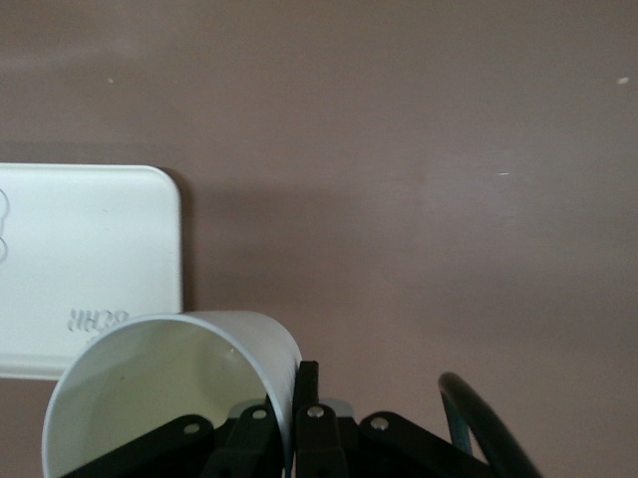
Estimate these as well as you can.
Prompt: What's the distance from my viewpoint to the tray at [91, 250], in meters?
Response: Approx. 0.388 metres

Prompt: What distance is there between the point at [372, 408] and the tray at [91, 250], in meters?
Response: Approx. 0.326 metres

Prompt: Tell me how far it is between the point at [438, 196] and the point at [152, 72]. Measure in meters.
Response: Approx. 0.297 metres

